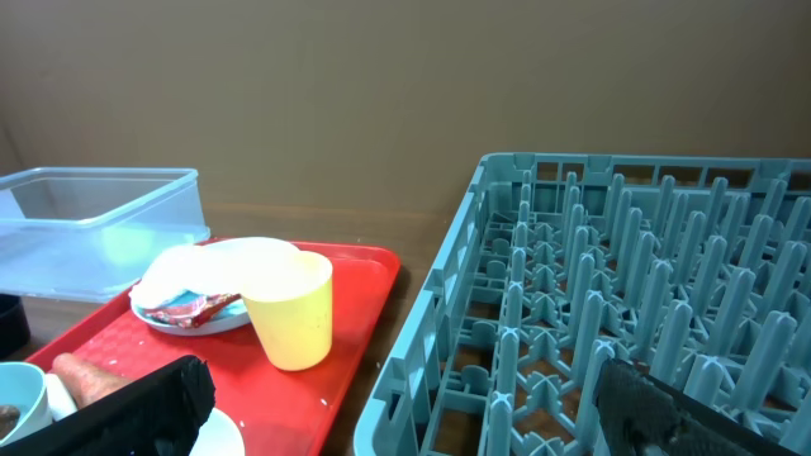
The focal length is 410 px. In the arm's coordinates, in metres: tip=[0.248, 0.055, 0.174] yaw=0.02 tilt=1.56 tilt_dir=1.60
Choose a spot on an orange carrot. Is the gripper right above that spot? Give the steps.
Orange carrot: at (89, 380)
Spot straight below the gripper: below the image
Error right in the image ≈ -0.251 m
Error up in the image ≈ 0.159 m
Image right, in the arm's axes = (cos(yaw), sin(yaw)) = (cos(0.02), sin(0.02)) = (1.000, 0.020)
Image up, in the arm's axes = (-sin(yaw), cos(yaw)) = (-0.020, 1.000)
Move = error right * image right + error up * image up = -0.251 * (1.000, 0.020) + 0.159 * (-0.020, 1.000) = (-0.254, 0.154) m
Target = tip + move = (0.248, 0.055) + (-0.254, 0.154) = (-0.006, 0.209) m
Length of the move = sqrt((-0.254)^2 + 0.154^2) = 0.297 m
Lined up (within 0.02 m)? 0.297 >= 0.02, so no
